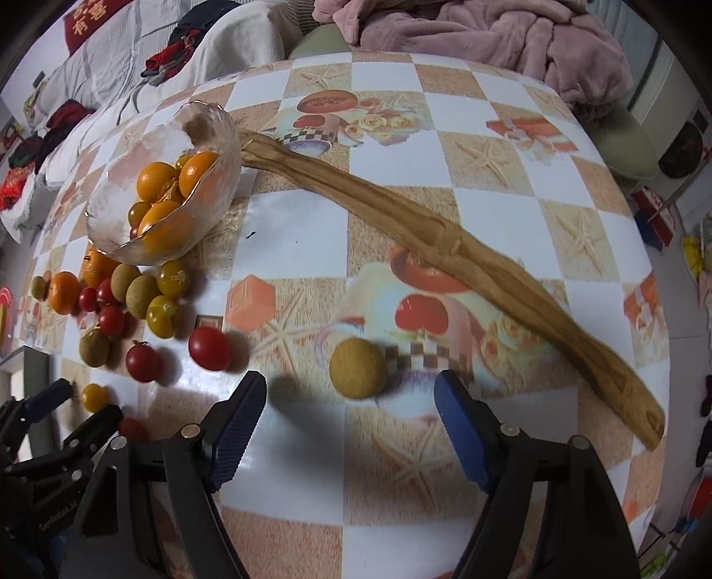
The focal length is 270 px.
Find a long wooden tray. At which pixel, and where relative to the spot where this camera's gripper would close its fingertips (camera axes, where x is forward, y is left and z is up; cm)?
(445, 236), offset (0.5, -4.9, 7.2)

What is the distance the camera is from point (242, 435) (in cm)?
8.7

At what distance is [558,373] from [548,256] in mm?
71

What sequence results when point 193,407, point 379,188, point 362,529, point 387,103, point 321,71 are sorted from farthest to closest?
point 321,71 → point 387,103 → point 379,188 → point 193,407 → point 362,529

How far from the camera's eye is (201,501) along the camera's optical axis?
4.6cm

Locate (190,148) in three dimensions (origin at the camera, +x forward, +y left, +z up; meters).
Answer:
(0.177, 0.136, 0.133)

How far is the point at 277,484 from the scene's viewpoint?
11.0 centimetres

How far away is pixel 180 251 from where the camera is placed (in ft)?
0.444

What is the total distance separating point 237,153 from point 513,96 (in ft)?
0.911

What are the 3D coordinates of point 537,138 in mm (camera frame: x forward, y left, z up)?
(167, -168, 148)

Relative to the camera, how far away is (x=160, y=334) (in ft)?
0.412

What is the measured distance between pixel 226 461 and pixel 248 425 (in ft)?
0.079

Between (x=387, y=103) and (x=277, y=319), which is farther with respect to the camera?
(x=387, y=103)

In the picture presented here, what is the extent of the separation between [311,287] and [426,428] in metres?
0.091

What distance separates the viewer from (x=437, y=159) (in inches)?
6.46

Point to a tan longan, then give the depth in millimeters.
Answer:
(358,368), 107 millimeters

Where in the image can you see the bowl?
(107, 209)

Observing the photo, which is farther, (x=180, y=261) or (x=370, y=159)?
(x=370, y=159)

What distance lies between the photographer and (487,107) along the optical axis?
7.12 inches

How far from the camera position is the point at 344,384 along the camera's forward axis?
11.0 centimetres
